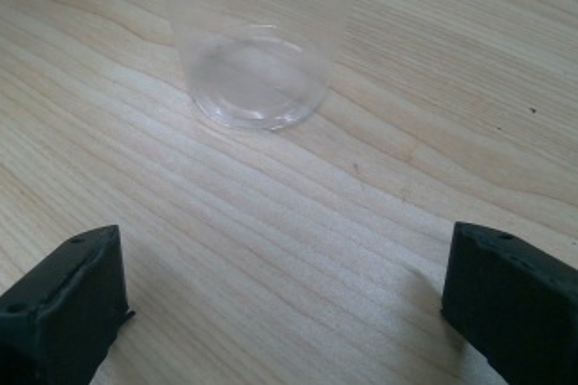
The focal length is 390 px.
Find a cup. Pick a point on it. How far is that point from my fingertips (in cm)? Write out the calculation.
Where the fingertips would meet: at (280, 238), depth ≈ 11.2 cm
Cup: at (256, 45), depth ≈ 13.0 cm
Ahead = object depth - fingertip depth = 13.0 - 11.2 = 1.8 cm
Right of the fingertips ≈ -0.7 cm
Down from the fingertips ≈ -6.3 cm
Distance = sqrt(ahead^2 + right^2 + down^2) = sqrt(1.8^2 + (-0.7)^2 + (-6.3)^2) = 6.6 cm
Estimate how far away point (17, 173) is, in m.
0.120
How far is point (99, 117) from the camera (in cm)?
13.1
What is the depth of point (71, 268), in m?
0.066
